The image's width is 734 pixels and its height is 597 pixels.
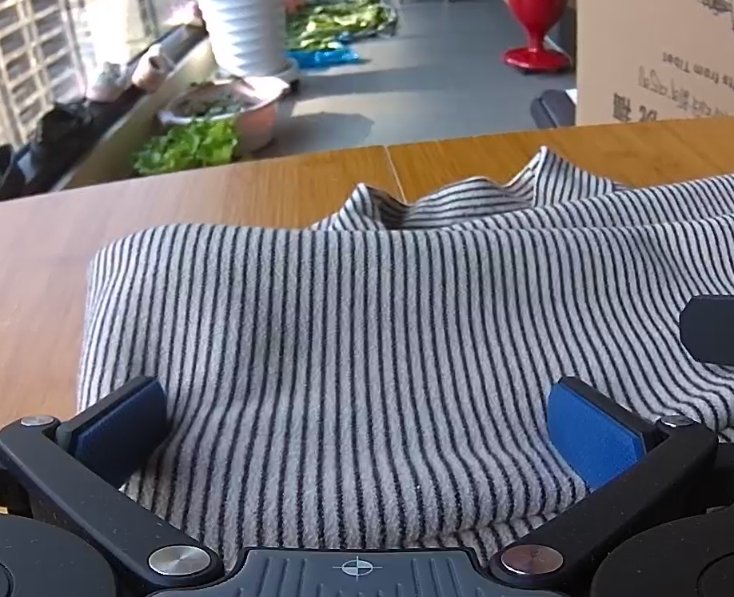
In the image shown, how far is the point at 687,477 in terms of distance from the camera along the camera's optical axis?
0.253 feet

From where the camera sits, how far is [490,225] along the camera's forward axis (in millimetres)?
193

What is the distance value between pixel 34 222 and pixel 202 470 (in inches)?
9.24

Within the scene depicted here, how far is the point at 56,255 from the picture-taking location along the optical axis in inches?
10.40

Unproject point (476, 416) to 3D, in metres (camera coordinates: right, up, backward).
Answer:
(0.027, -0.029, -0.145)

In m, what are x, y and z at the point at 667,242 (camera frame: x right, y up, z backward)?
(0.103, 0.017, -0.186)

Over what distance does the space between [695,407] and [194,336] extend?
0.132 meters

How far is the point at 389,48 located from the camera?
2286 millimetres

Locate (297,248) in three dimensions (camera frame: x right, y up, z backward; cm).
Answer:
(-2.1, 1.5, -17.5)

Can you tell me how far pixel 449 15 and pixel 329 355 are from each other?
2.928 m

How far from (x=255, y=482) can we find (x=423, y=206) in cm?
14.4

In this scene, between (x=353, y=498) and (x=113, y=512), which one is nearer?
(x=113, y=512)

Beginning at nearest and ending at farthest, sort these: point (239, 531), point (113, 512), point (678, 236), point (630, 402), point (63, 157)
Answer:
1. point (113, 512)
2. point (239, 531)
3. point (630, 402)
4. point (678, 236)
5. point (63, 157)

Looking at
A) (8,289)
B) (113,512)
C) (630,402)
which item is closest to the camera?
(113,512)

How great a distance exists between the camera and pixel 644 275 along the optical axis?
17.6 cm

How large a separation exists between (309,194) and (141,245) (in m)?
0.129

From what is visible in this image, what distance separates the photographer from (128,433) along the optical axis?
11.8 centimetres

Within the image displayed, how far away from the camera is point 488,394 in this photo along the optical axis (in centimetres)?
15.0

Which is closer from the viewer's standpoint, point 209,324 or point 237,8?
point 209,324

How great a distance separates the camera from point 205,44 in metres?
1.904

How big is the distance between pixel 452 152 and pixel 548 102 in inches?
49.43

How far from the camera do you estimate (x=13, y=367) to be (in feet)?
0.665

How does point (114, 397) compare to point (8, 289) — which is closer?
point (114, 397)
